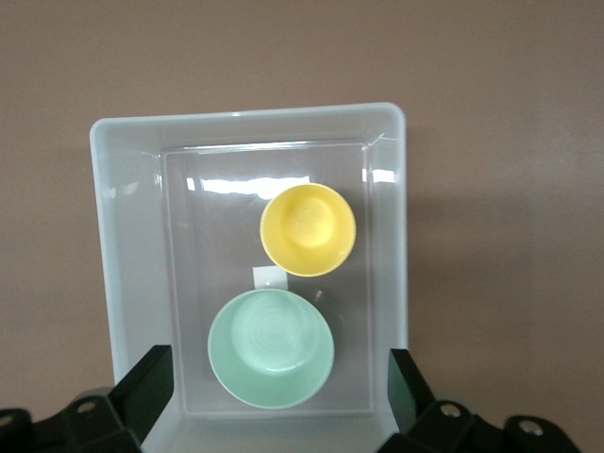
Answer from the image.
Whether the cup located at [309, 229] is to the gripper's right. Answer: Yes
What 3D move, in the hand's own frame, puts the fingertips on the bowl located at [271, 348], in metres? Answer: left: 0.027, then down: 0.086, then forward: 0.226
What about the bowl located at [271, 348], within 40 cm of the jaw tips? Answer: Yes
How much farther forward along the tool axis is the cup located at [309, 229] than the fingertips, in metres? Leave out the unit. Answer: 0.220
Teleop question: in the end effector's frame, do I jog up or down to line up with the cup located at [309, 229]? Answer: up
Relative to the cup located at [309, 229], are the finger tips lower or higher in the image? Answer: Lower
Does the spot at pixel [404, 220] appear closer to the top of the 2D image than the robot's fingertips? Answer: Yes
